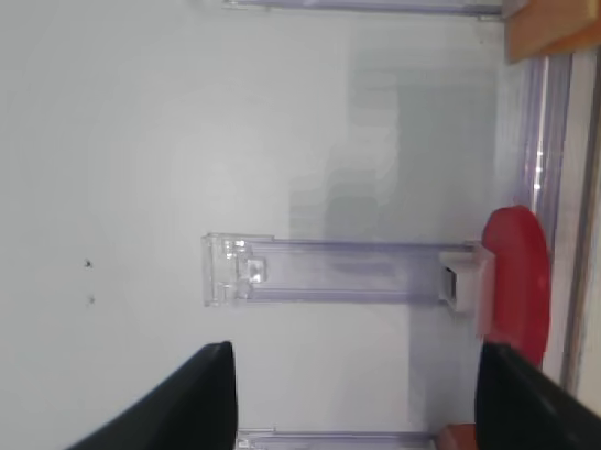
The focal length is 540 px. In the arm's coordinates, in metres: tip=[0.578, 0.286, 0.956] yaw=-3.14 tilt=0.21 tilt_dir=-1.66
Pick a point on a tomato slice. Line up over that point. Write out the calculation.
Tomato slice: pixel (520, 282)
Spot straight below the gripper: (345, 238)
Gap right in the picture ≈ 0.073 m
Gap up in the picture ≈ -0.008 m
Picture right, in the arm's axes = (cos(yaw), sin(yaw)) = (cos(-3.14), sin(-3.14)) = (-1.000, -0.002)
Picture up, in the arm's axes = (-sin(yaw), cos(yaw)) = (0.002, -1.000)
Move = gap right × picture right + gap up × picture up = 0.073 × (-1.000, -0.002) + (-0.008) × (0.002, -1.000) = (-0.073, 0.008) m
New position = tip + move = (0.578, 0.286) + (-0.073, 0.008) = (0.505, 0.294) m
Distance to move = √((-0.073)² + 0.008²) = 0.073 m
Already lined up (within 0.02 m)? 0.073 ≥ 0.02, so no
